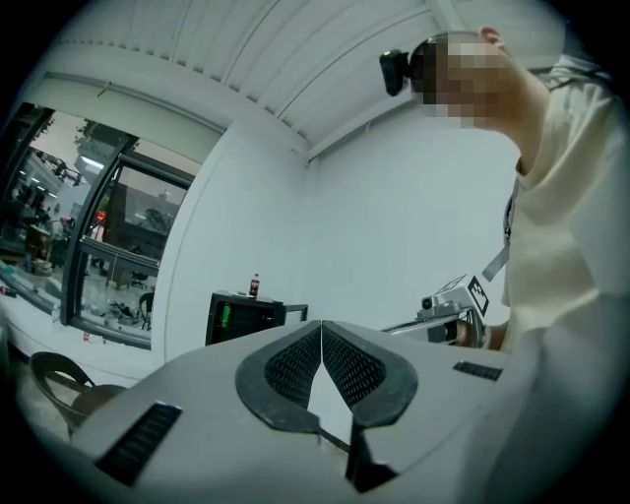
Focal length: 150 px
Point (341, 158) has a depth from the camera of 139 cm.
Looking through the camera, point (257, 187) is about 125 cm away.
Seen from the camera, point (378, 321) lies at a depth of 74 cm.
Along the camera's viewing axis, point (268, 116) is 129 cm out.
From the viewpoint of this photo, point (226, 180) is 105 cm away.
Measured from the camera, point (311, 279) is 119 cm away.
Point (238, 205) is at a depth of 111 cm.
